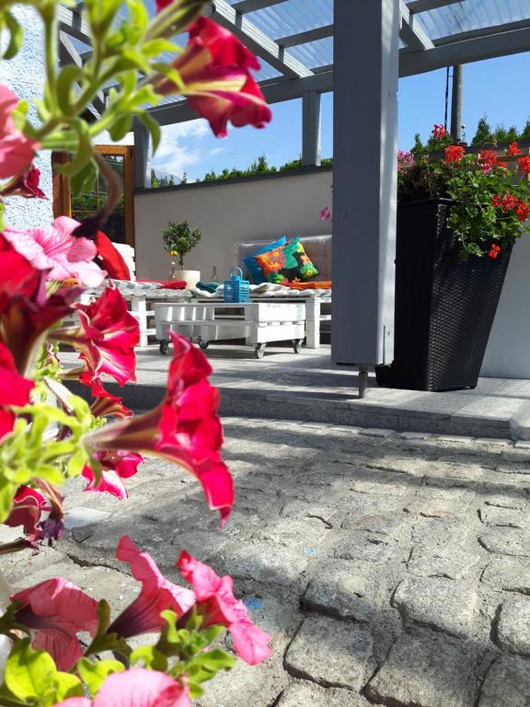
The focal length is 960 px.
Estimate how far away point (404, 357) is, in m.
4.391
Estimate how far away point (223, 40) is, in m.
2.490
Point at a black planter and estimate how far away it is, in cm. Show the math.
Pixel: (440, 304)
Edges: (440, 199), (440, 390)
Size in pixels = 390 - 199 = 191 px
Real size: about 86.4 cm
Distance from the camera = focal length * real size / size in pixels = 960 * 86.4 / 191 = 434.3 cm
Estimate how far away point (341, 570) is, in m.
3.186
